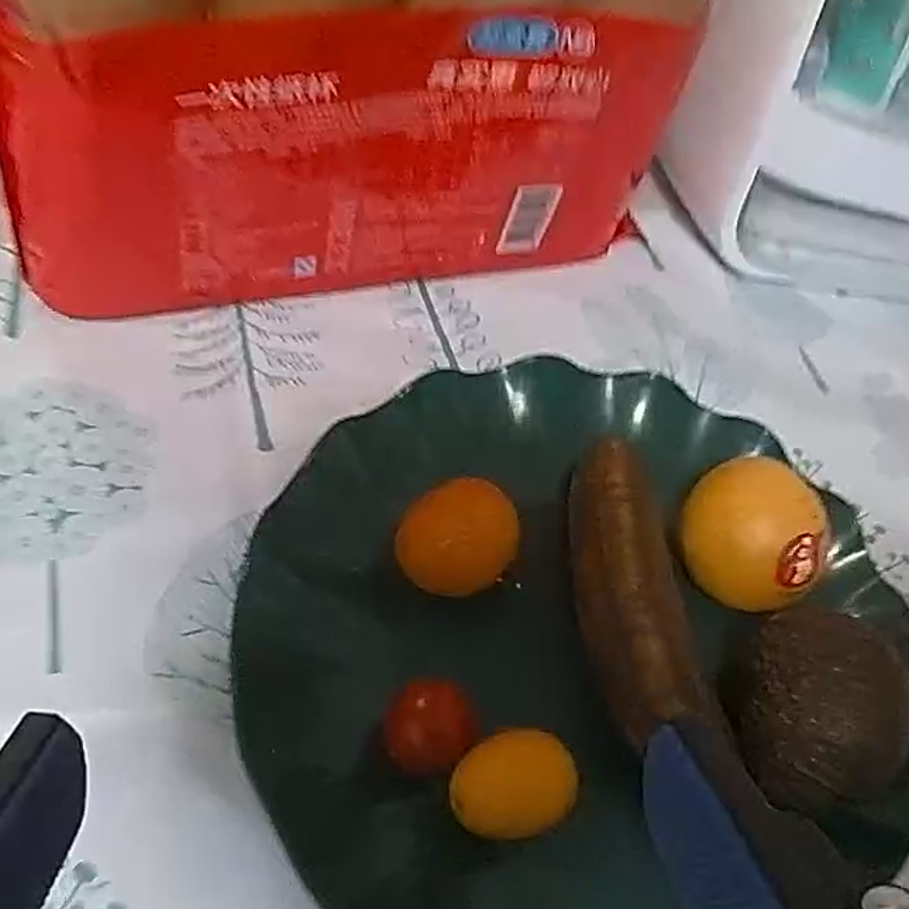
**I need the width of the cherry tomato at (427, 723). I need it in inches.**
Something like 1.0 in.

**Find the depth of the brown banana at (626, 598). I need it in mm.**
It's about 250 mm away.

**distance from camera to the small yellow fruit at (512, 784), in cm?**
22.5 cm, roughly.

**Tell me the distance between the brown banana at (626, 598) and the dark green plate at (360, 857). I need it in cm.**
That's roughly 10.8 cm.

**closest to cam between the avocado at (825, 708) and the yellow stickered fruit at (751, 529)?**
I'd say the avocado.

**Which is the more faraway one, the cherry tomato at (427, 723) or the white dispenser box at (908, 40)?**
The white dispenser box.

